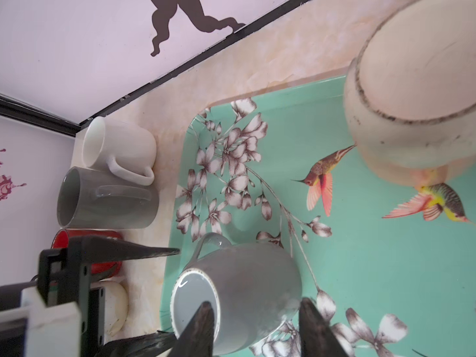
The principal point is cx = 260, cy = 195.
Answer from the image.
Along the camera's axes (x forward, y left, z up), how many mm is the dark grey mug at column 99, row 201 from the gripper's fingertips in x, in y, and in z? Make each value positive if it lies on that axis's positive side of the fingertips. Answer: [207, 216, 33]
